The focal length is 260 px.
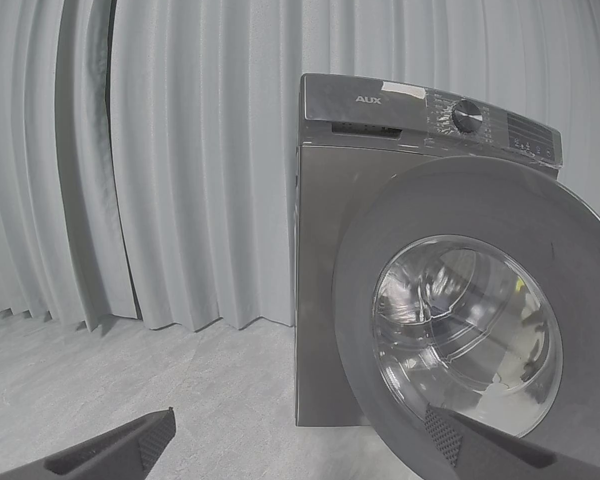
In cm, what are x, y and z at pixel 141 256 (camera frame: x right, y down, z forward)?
(-65.7, 5.1, 98.2)

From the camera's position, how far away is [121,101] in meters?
0.82

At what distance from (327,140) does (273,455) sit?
740mm

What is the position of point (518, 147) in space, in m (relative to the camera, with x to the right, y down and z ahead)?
(0.435, -0.202, 0.426)

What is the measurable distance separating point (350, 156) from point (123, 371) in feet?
3.44

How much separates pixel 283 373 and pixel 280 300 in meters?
0.32

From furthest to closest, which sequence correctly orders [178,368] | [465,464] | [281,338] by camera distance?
[281,338]
[178,368]
[465,464]

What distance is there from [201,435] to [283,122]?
1.03 meters

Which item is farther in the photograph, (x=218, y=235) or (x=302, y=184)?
(x=218, y=235)

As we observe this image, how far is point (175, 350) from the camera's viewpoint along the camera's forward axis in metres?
0.94

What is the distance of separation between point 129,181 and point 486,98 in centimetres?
145.7

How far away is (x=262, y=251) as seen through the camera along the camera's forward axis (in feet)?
3.47

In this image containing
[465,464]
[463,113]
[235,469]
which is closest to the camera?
[465,464]

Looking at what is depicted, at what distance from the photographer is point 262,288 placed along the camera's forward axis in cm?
110.4

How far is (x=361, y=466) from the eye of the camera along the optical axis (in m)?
0.50

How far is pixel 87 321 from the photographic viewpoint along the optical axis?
0.90 metres

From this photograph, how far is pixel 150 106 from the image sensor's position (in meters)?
0.87

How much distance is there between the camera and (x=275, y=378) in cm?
83.0

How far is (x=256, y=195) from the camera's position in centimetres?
100.3

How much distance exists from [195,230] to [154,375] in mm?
583

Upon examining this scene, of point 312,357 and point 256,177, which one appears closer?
point 312,357

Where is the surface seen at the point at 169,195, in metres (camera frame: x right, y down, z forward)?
(-0.489, -0.180, 0.927)
